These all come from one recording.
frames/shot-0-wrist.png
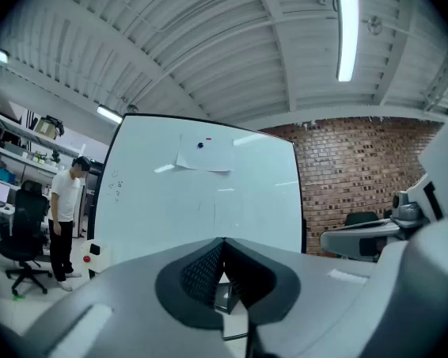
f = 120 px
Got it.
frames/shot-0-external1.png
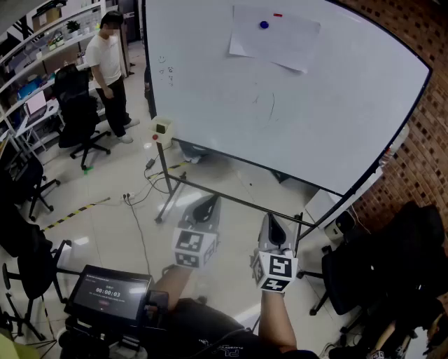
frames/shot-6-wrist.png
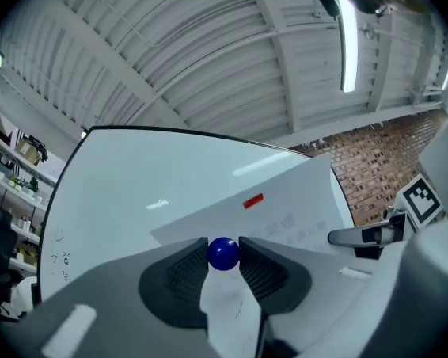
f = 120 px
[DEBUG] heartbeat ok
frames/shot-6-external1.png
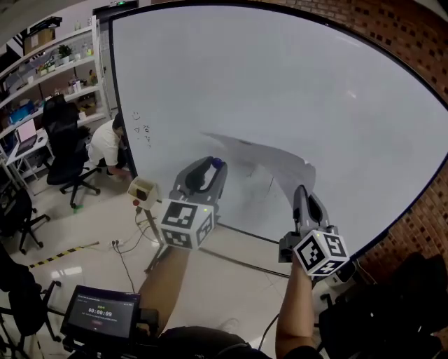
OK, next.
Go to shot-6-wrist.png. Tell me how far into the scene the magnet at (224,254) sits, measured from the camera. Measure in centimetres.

about 8.9 centimeters

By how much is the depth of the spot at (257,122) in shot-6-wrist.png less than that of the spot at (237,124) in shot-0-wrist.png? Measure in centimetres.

36.2 centimeters

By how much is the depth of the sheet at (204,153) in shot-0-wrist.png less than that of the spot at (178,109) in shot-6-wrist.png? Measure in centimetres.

81.8 centimeters

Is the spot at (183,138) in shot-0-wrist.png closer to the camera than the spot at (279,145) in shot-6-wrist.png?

yes

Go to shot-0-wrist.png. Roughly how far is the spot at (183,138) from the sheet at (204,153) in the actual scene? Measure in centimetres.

about 14.0 centimeters

